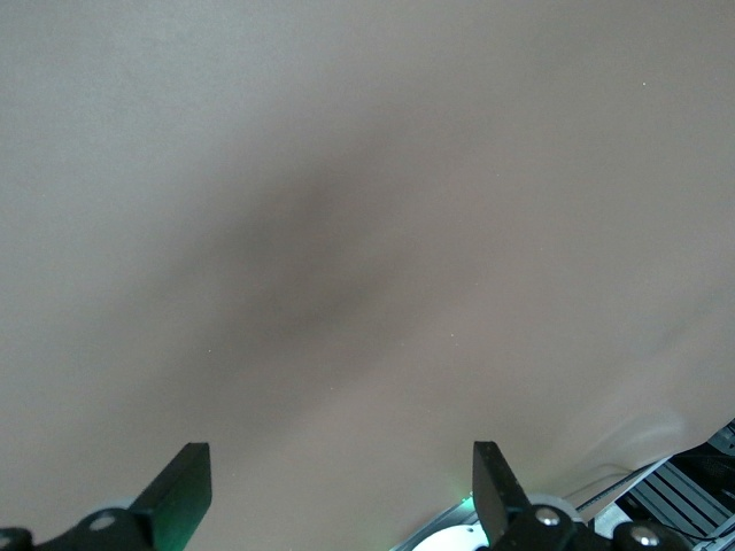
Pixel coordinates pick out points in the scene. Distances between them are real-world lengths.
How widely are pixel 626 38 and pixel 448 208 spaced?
0.800ft

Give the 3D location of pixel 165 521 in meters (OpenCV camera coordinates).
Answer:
(-0.055, 0.065, 0.118)

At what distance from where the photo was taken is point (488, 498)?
0.129 m

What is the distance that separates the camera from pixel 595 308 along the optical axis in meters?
0.558

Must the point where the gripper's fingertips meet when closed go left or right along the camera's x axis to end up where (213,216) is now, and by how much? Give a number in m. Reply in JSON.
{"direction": "left", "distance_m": 0.126}

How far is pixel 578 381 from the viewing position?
59.9cm

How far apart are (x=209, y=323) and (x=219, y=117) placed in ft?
0.604

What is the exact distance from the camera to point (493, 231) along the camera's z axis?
473 mm

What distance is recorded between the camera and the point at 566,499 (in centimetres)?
69.1

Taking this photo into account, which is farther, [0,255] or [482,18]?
[482,18]

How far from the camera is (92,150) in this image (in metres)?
0.340

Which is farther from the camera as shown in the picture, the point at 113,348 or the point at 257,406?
the point at 257,406

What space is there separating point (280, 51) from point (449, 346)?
344 mm

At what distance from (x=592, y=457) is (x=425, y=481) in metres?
0.279

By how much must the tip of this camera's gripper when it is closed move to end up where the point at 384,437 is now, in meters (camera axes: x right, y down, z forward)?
(0.026, 0.126, 0.368)

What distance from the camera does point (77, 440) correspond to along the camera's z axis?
1.378 ft

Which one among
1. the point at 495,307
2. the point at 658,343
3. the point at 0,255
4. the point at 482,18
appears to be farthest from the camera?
the point at 658,343

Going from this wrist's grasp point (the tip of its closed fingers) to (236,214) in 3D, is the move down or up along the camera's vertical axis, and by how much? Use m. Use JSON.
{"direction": "up", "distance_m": 0.120}

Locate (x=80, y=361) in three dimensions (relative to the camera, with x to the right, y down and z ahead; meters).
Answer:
(-0.259, 0.072, 0.394)

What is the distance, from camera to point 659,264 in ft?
1.854

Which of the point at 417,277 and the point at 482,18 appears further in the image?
the point at 417,277

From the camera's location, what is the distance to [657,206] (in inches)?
20.81

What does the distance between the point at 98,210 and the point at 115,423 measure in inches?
8.16

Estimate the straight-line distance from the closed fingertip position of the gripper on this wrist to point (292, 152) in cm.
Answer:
28.6

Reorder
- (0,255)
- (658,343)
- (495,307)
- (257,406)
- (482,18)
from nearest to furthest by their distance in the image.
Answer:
1. (0,255)
2. (482,18)
3. (257,406)
4. (495,307)
5. (658,343)

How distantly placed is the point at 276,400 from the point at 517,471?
0.376 meters

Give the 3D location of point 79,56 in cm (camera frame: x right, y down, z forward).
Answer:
(-20.9, -16.1, 31.7)
